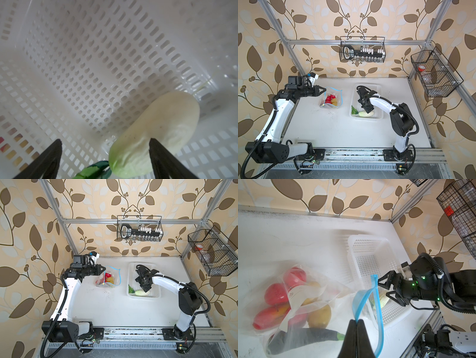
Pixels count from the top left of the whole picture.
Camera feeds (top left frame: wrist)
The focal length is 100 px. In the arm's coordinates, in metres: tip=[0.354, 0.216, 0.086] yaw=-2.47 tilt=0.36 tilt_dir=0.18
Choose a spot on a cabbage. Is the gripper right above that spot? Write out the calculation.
Cabbage: at (160, 128)
Where the gripper would land: (118, 108)
Offset right in the image ~ 0.051 m
Offset up in the image ~ 0.007 m, ignoring height (the point only appears below the landing spot because of the viewpoint)
Image right, in the arm's axes = (cos(yaw), sin(yaw)) = (cos(-2.47), sin(-2.47)) = (-0.783, -0.622)
Image up, in the arm's axes = (-sin(yaw), cos(yaw)) = (0.622, -0.783)
Move = offset right * image right + offset up * image up = 0.051 * (-0.783, -0.622) + 0.007 * (0.622, -0.783) = (-0.036, -0.037) m
Target = tip + move = (0.354, 0.216) + (-0.036, -0.037) = (0.318, 0.179) m
Length of the move = sqrt((-0.036)**2 + (-0.037)**2) = 0.052 m
Lined up (within 0.02 m)? 0.052 >= 0.02, so no
